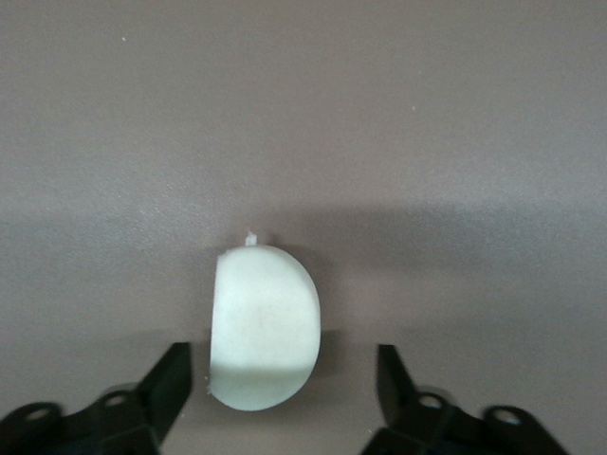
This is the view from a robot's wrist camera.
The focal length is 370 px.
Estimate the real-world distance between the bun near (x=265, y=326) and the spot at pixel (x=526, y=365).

5.1 in.

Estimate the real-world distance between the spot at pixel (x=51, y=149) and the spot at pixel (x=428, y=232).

7.0 in.

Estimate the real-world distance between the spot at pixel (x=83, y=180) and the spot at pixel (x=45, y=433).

4.3 in.

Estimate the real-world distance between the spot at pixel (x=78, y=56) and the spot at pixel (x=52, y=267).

3.8 in.

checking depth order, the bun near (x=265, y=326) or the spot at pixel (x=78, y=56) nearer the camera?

The bun near (x=265, y=326).

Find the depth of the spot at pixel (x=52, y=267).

6.5 in.

